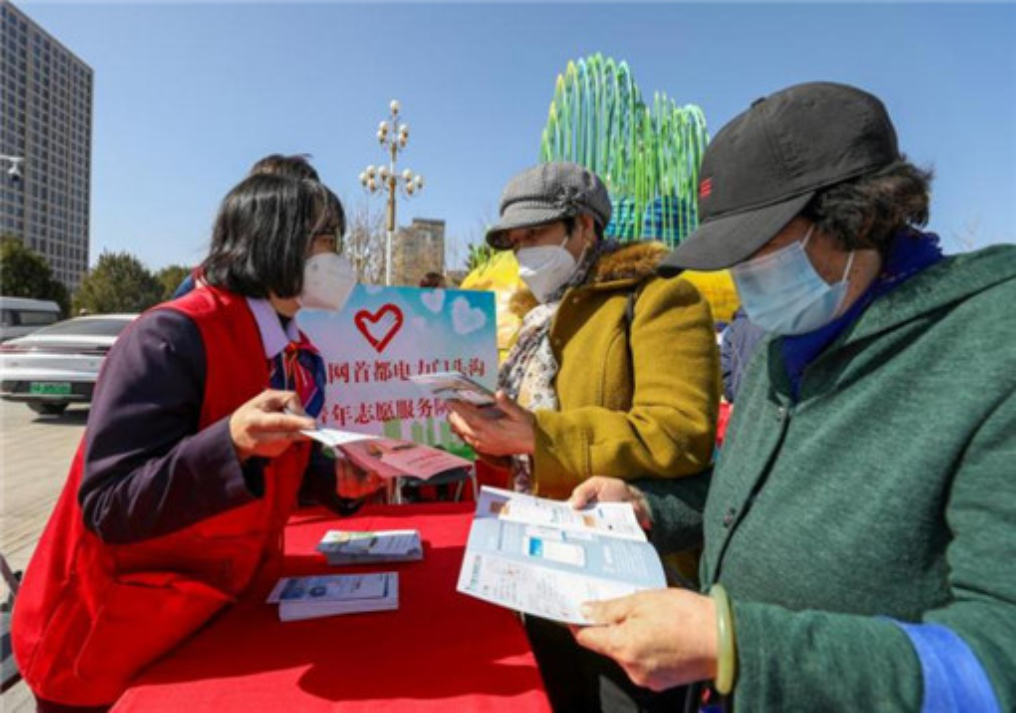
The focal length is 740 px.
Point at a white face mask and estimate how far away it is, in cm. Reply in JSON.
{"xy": [789, 291], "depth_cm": 87.4}
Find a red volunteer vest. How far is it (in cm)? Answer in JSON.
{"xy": [152, 576], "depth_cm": 95.5}
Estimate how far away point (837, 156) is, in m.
0.792
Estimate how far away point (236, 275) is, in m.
1.125
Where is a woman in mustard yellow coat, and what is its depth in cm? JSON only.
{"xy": [594, 347], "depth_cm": 129.4}
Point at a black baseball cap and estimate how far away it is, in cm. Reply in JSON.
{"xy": [779, 168], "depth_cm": 81.5}
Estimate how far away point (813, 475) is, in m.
0.797
